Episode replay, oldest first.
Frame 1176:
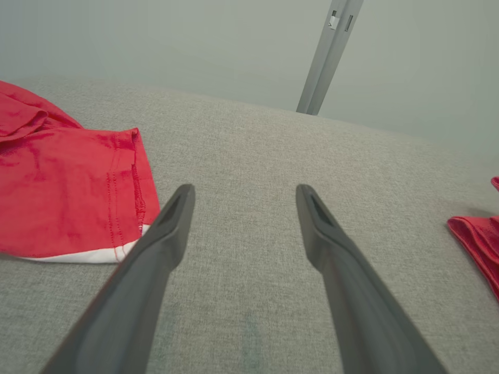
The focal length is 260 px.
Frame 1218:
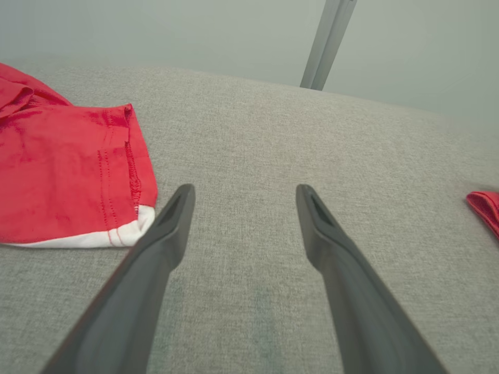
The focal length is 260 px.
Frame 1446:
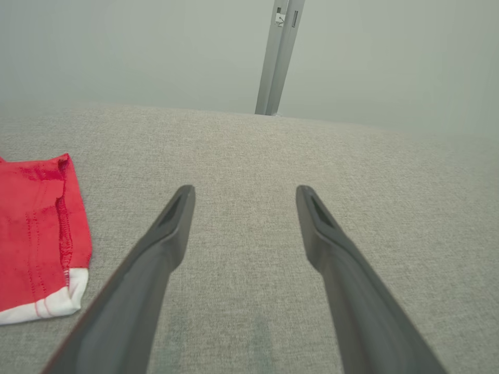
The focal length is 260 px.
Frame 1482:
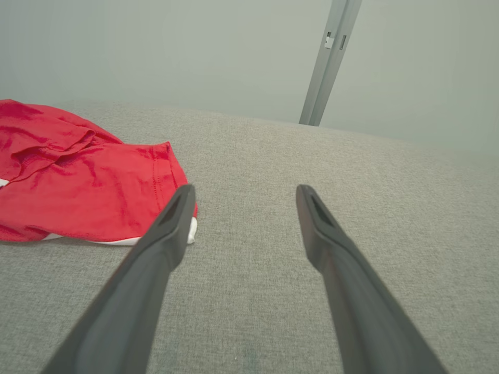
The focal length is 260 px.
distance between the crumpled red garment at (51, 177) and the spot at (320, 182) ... 28.2 cm
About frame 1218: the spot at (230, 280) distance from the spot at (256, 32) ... 61.1 cm
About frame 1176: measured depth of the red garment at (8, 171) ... 18.7 cm
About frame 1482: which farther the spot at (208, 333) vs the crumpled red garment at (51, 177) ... The crumpled red garment at (51, 177)
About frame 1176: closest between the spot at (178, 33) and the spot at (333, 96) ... The spot at (178, 33)
